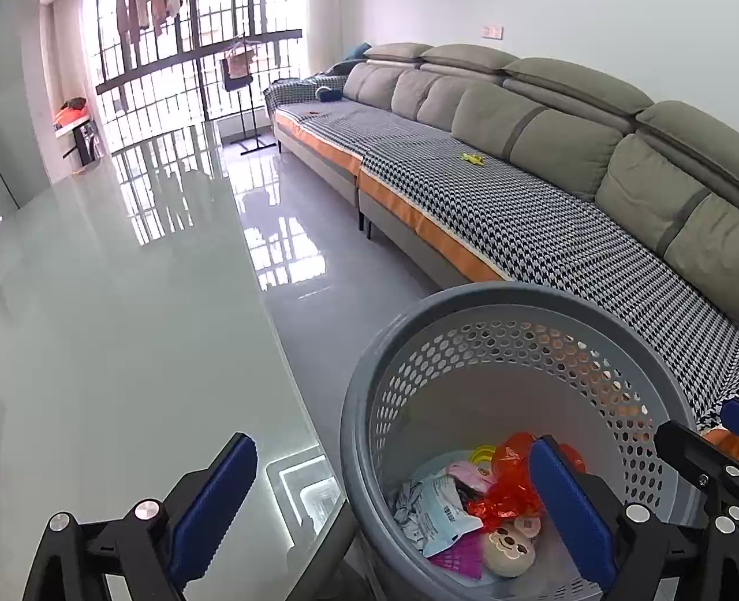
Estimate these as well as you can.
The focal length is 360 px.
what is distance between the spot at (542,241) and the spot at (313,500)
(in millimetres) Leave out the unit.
858
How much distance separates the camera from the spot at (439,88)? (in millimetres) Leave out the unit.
1657
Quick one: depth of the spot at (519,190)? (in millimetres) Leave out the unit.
1075
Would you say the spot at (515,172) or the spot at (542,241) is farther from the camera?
spot at (515,172)
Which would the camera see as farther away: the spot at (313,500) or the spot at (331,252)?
spot at (331,252)
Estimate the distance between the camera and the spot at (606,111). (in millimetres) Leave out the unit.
1014
